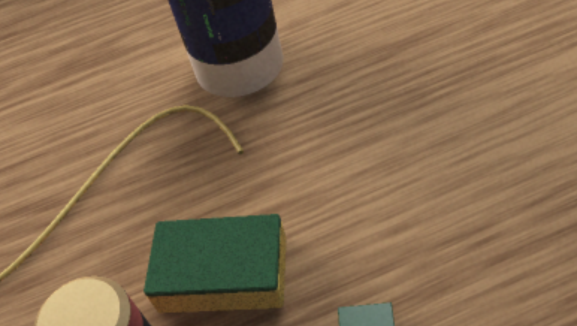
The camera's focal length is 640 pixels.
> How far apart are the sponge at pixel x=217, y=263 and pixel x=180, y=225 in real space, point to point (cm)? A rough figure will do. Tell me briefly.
About 5 centimetres, straight-line.
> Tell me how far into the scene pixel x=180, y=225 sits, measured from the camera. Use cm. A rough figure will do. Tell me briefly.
Approximately 49 centimetres.
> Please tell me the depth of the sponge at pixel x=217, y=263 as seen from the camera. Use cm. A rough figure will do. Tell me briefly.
46 centimetres.
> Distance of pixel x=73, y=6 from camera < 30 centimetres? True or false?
false
